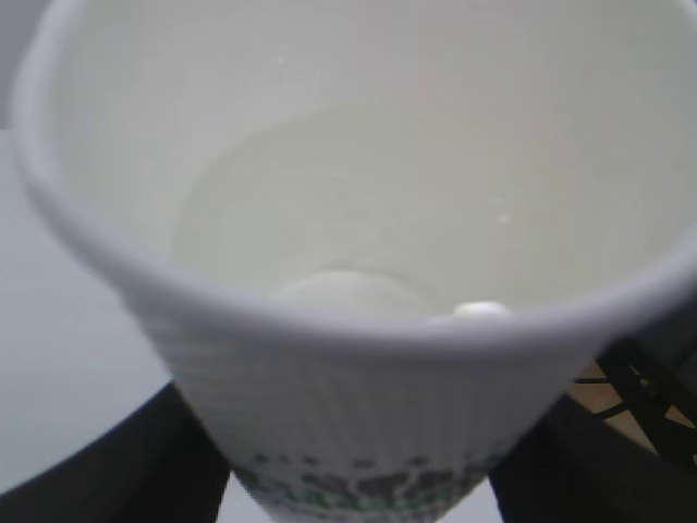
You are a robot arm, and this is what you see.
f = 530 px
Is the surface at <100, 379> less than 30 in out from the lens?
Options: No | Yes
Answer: Yes
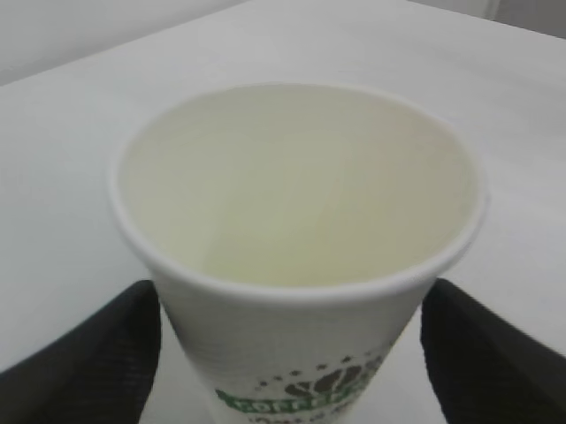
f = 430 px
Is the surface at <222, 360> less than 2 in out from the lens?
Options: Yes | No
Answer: No
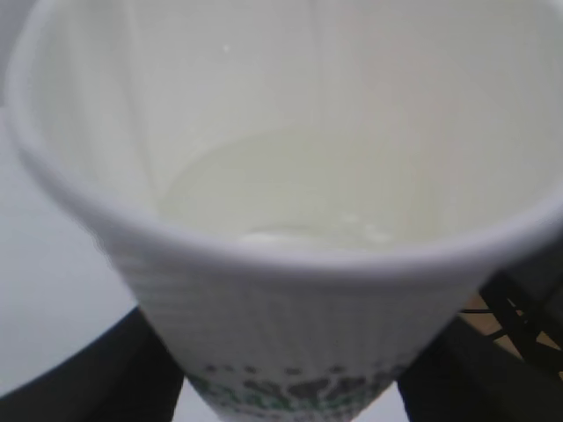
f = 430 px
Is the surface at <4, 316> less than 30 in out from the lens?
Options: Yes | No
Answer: Yes
